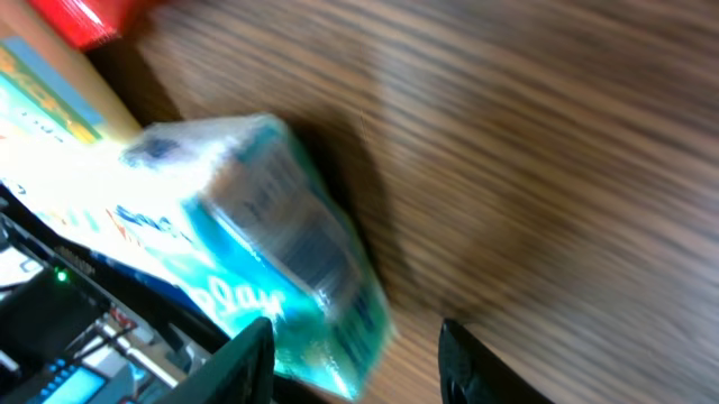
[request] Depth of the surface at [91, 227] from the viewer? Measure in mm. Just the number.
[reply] 146
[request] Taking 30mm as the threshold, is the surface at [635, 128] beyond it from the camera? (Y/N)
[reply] Y
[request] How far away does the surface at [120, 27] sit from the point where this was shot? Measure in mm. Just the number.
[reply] 72
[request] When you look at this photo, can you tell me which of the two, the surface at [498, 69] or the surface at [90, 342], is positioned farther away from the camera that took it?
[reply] surface at [90, 342]
